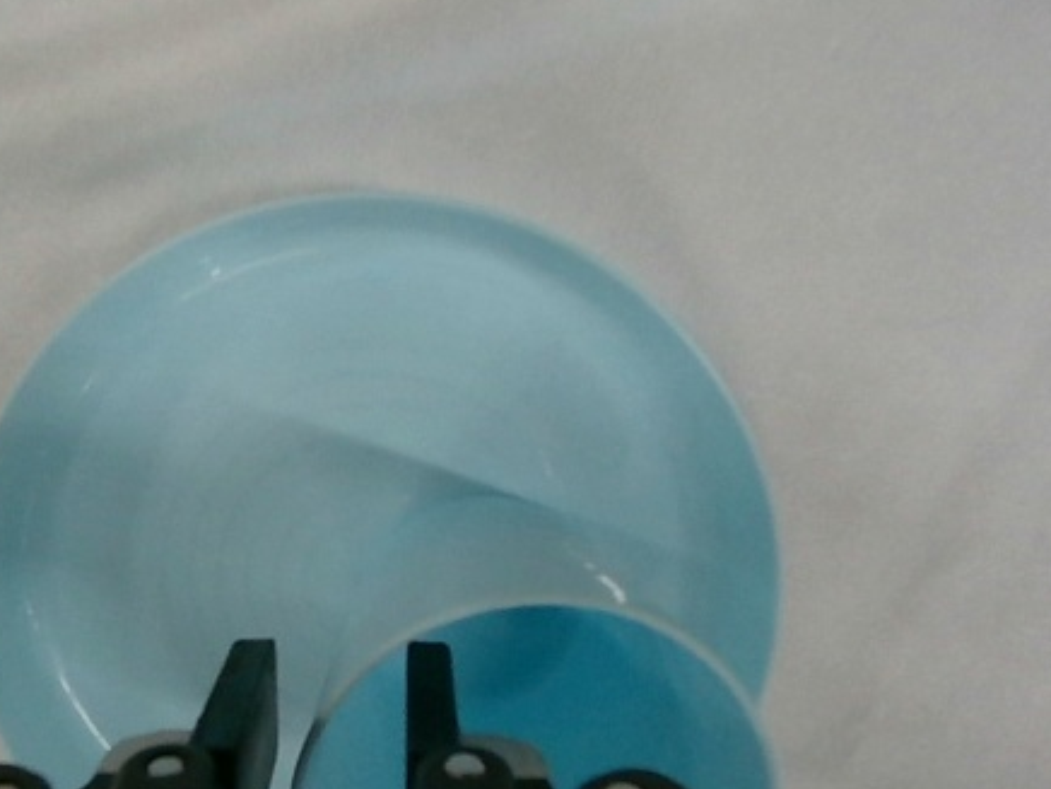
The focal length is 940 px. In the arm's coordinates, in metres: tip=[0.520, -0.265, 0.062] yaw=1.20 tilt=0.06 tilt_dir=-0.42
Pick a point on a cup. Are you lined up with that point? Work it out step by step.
Cup: at (584, 737)
Where the gripper would land: (337, 733)
Gap right in the picture ≈ 0.051 m
Gap up in the picture ≈ -0.021 m
Picture right, in the arm's axes = (cos(yaw), sin(yaw)) = (cos(1.20), sin(1.20)) = (0.362, 0.932)
Picture up, in the arm's axes = (-sin(yaw), cos(yaw)) = (-0.932, 0.362)
Move = gap right * picture right + gap up * picture up = 0.051 * (0.362, 0.932) + (-0.021) * (-0.932, 0.362) = (0.038, 0.040) m
New position = tip + move = (0.520, -0.265) + (0.038, 0.040) = (0.558, -0.225) m
Distance to move = sqrt(0.038^2 + 0.040^2) = 0.055 m
Lined up (within 0.02 m)? 0.055 >= 0.02, so no
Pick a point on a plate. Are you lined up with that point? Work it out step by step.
Plate: at (222, 440)
Where the gripper would land: (337, 733)
Gap right in the picture ≈ -0.029 m
Gap up in the picture ≈ 0.040 m
Picture right, in the arm's axes = (cos(yaw), sin(yaw)) = (cos(1.20), sin(1.20)) = (0.362, 0.932)
Picture up, in the arm's axes = (-sin(yaw), cos(yaw)) = (-0.932, 0.362)
Move = gap right * picture right + gap up * picture up = -0.029 * (0.362, 0.932) + 0.040 * (-0.932, 0.362) = (-0.048, -0.013) m
New position = tip + move = (0.520, -0.265) + (-0.048, -0.013) = (0.472, -0.278) m
Distance to move = sqrt((-0.048)^2 + (-0.013)^2) = 0.050 m
Lined up (within 0.02 m)? 0.050 >= 0.02, so no
